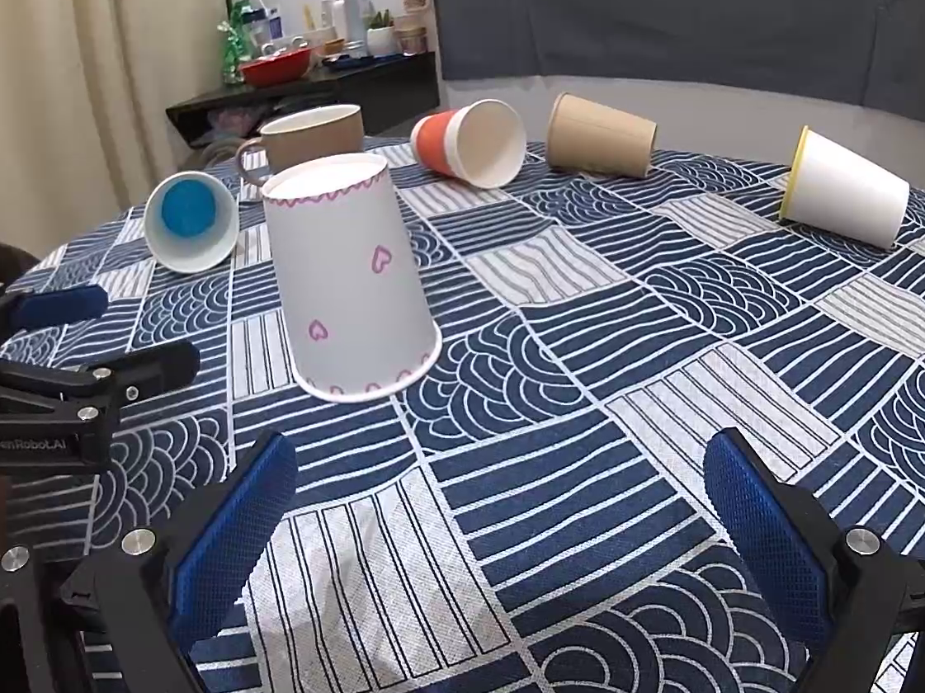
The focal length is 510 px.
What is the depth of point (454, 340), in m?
0.249
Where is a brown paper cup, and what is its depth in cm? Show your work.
Position in the image: (588, 136)
Endpoints: (548, 127), (652, 148)
Apparent span = √((652 − 548)² + (148 − 127)²) = 106 px
Real span ≈ 8.9 cm
Distance = focal length × real span ÷ apparent span = 510 × 8.9 ÷ 106 = 42.8 cm
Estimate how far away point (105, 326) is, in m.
0.281
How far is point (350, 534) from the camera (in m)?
0.155
